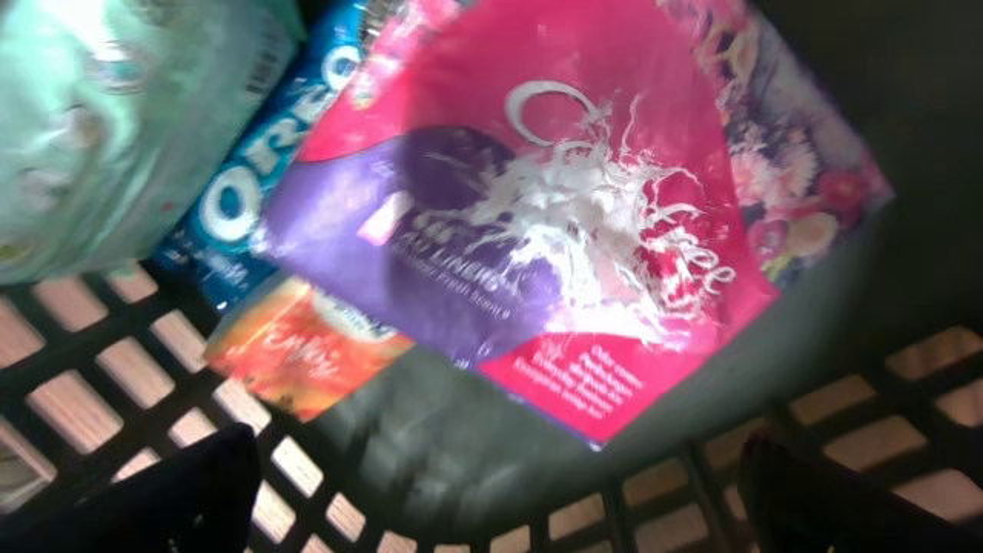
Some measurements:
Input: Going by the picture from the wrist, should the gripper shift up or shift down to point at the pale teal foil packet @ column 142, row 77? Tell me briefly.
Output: Head up to aim at the pale teal foil packet @ column 142, row 77.
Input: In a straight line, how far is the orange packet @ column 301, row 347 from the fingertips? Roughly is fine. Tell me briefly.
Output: It's 11 cm.
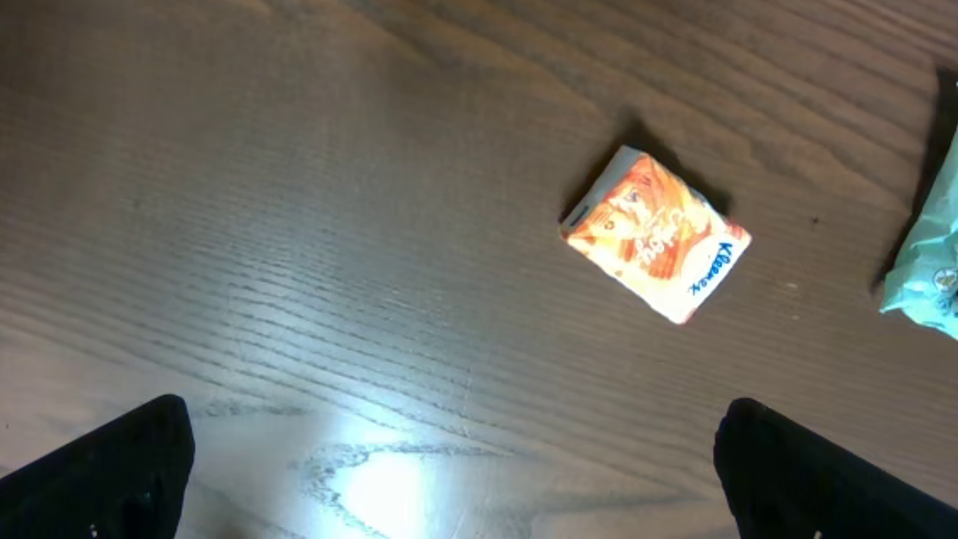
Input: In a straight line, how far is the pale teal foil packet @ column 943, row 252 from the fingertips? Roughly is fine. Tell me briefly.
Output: It's 31 cm.
